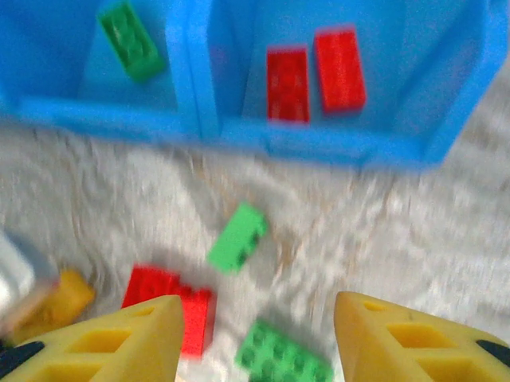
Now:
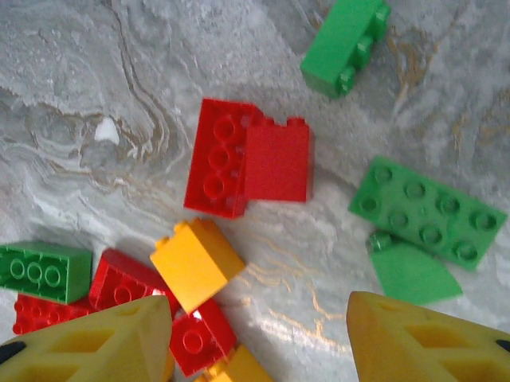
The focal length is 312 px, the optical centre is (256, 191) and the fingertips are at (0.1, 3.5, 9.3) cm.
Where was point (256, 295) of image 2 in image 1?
out of view
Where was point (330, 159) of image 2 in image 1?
[227, 312]
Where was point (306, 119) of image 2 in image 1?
[211, 285]
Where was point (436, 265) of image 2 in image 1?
out of view
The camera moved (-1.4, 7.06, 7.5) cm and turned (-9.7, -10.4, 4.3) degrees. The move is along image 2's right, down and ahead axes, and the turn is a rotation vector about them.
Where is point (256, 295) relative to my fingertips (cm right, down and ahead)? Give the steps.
Match in image 1: out of view, so can't triangulate
Depth: about 19.2 cm
Right of the camera = (x - centre x) * depth / focal length = (256 - 256) * 19.2 / 312 = 0.0 cm
Down from the camera = (y - centre y) * depth / focal length = (295 - 191) * 19.2 / 312 = 6.4 cm
From the fingertips = (right, down, depth) - fingertips = (0.0, 6.4, 19.2) - (0.1, 3.5, 9.3) = (-0.1, 2.9, 9.9) cm
Would closing now pinch that exact spot? no
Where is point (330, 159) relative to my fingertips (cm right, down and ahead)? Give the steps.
Match in image 1: (227, 312)
Lens distortion: small
Corrected for the turn = (227, 312) rotated by (9.7, 10.4, -4.3) degrees = (291, 254)
Disparity in y = 254 - 159 = 95 px
Pixels from centre = 254 - 191 = 63 px
Depth = (focal length * move down - pixels from centre * move ahead) / disparity = (312 * 7.06 - 63 * 7.5) / 95 = (2202.72 - 472.5) / 95 = 1730.22 / 95 = 18.2 cm
Right of the camera = (x - centre x) * depth / focal length = (330 - 256) * 18.2 / 312 = 4.3 cm
Down from the camera = (y - centre y) * depth / focal length = (159 - 191) * 18.2 / 312 = -1.9 cm
From the fingertips = (right, down, depth) - fingertips = (4.3, -1.9, 18.2) - (0.1, 3.5, 9.3) = (4.2, -5.4, 8.9) cm
Would closing now pinch that exact spot? no
